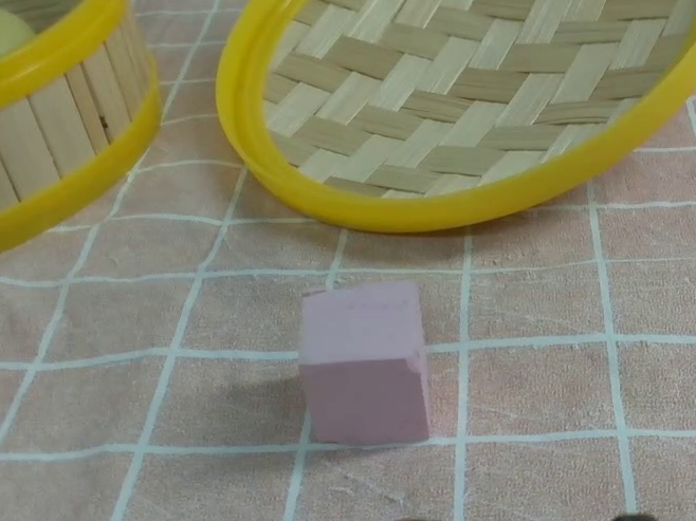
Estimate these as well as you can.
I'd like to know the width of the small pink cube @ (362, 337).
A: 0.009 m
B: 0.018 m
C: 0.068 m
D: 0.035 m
D
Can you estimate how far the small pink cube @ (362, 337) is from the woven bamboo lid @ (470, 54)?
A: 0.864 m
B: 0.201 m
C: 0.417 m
B
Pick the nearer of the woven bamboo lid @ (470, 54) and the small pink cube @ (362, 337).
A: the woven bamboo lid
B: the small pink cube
B
